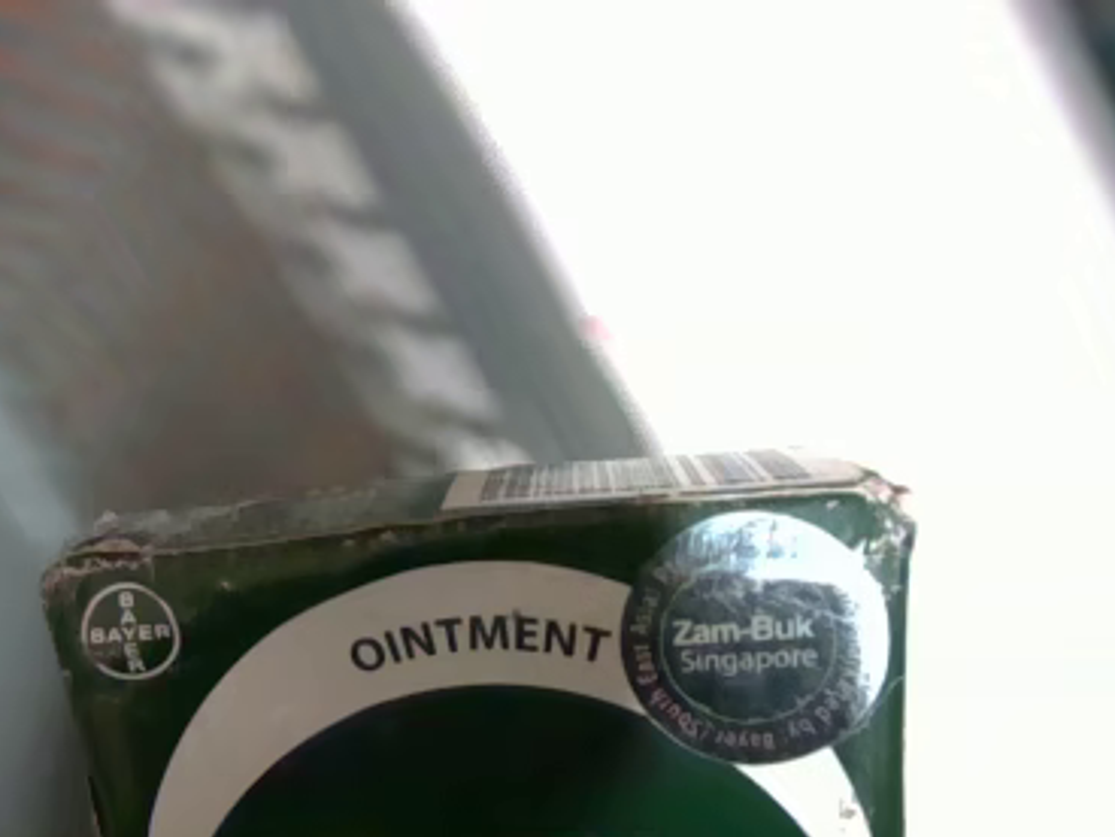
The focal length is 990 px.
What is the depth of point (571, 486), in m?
0.074
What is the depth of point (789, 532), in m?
0.068
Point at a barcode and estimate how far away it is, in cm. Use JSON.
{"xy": [592, 480], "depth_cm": 7.5}
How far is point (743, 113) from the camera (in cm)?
42.3
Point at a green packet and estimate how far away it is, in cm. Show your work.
Pixel: (486, 702)
Edges: (92, 771), (901, 771)
Size in pixels = 901 - 92 = 809 px
Real size: about 6.0 cm
Depth = focal length * real size / size in pixels = 990 * 6.0 / 809 = 7.3 cm
